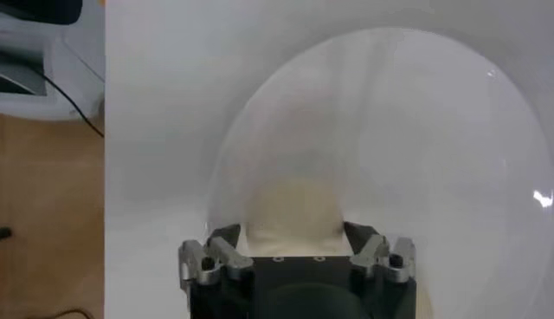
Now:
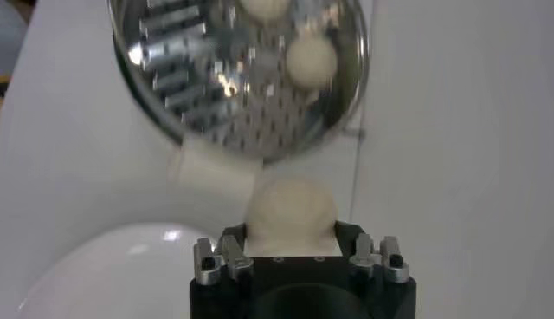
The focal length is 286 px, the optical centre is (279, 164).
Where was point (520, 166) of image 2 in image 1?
out of view
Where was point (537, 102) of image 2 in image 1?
out of view
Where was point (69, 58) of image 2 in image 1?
out of view
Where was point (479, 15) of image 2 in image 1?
out of view
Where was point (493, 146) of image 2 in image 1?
out of view
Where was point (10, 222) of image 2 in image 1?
[168, 57]
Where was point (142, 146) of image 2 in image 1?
out of view
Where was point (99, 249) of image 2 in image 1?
[304, 91]
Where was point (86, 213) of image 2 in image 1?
[267, 39]
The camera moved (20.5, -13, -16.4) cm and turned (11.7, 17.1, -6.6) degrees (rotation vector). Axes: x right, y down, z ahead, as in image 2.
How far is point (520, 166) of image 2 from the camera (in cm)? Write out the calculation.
Same point in image 1: out of view, so can't triangulate
Depth by eye ≈ 37.9 cm
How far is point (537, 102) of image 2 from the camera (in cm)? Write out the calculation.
Same point in image 1: out of view, so can't triangulate
Depth by eye ≈ 37.6 cm
